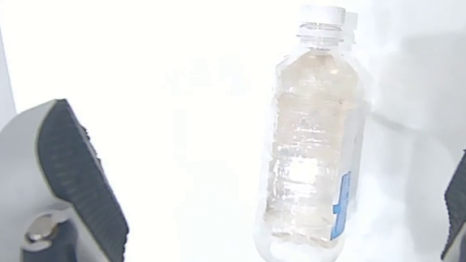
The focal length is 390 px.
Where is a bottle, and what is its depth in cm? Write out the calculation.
Position in the image: (317, 105)
Opposite edges: (272, 133), (360, 144)
Size in the image = sqrt((360 - 272)^2 + (144 - 133)^2) = 89 px
Real size ≈ 6.5 cm
Distance = focal length * real size / size in the image = 390 * 6.5 / 89 = 28.5 cm
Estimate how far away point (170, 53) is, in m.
0.325
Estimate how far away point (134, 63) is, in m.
0.334
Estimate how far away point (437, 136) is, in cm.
28.6
